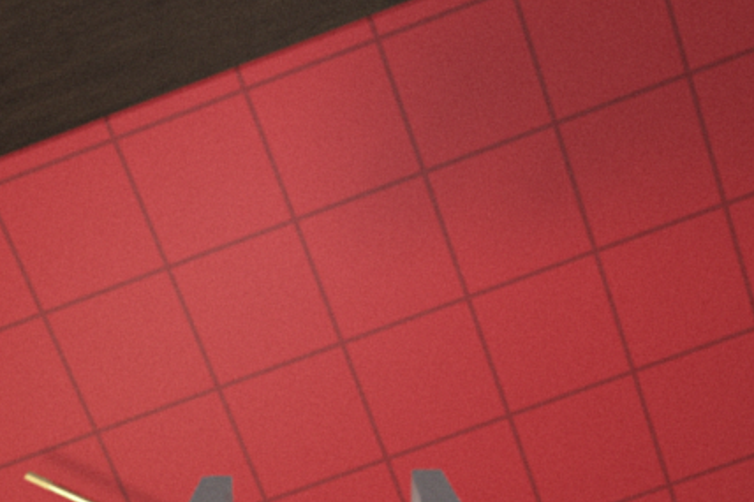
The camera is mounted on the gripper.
How far forward of the tool tip is the spot at pixel (656, 90), along the tool axis?
A: 68 millimeters
B: 97 millimeters

B

how much further forward from the gripper tips to the spot at pixel (414, 421)
A: 53 millimeters
B: 28 millimeters
C: 182 millimeters
D: 98 millimeters

D

What is the depth gap between the gripper fingertips and the spot at pixel (289, 372), along the approach direction only?
A: 194 millimeters
B: 138 millimeters
C: 69 millimeters
D: 98 millimeters

D

is it lined up with the spot at pixel (414, 421) within 25 millimeters or not
A: No
B: Yes

A

Compared with the jaws, is the spot at pixel (289, 372) on the left or the right?
A: left
B: right

A

Give the horizontal offset in the image from the fingertips to the spot at pixel (656, 90).
A: 125 millimeters right
B: 125 millimeters left

A

